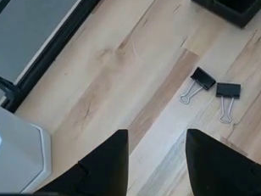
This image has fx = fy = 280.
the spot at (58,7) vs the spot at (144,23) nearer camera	The spot at (144,23).
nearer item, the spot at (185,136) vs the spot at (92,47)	The spot at (185,136).
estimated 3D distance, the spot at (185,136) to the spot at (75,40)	265 millimetres.
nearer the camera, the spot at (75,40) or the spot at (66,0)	The spot at (75,40).
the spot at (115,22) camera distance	490 millimetres.
